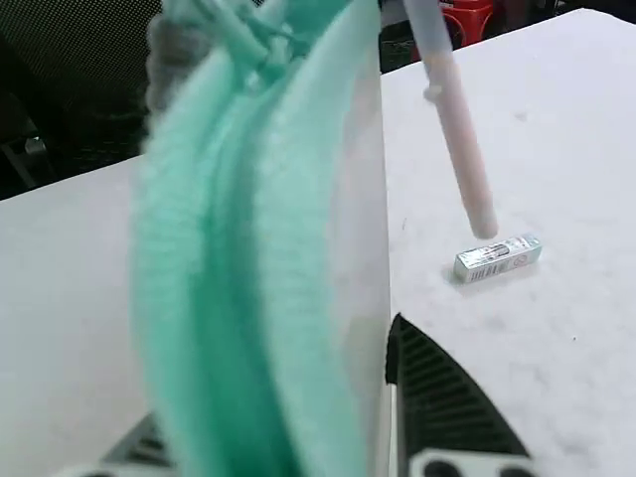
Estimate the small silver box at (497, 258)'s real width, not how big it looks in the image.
2.1 centimeters
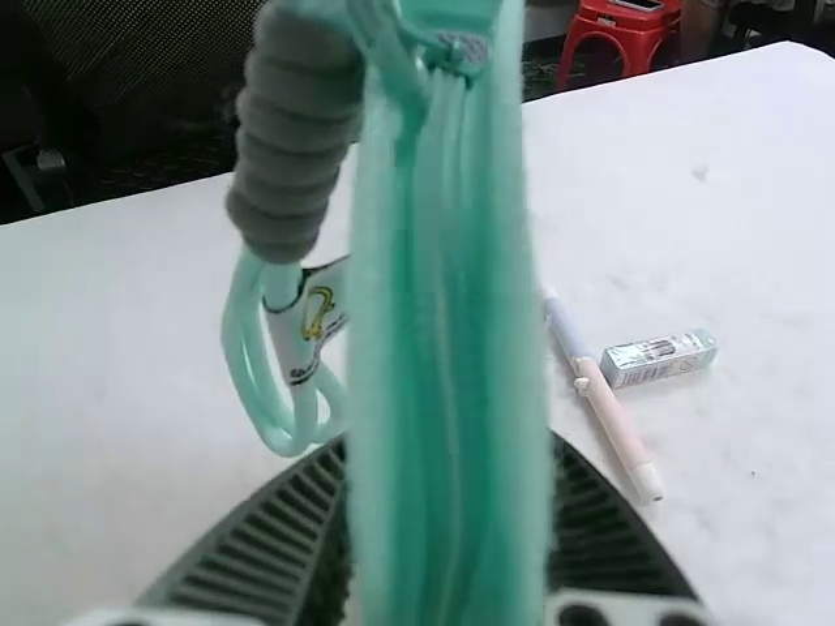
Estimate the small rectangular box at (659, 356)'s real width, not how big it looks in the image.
2.0 centimeters
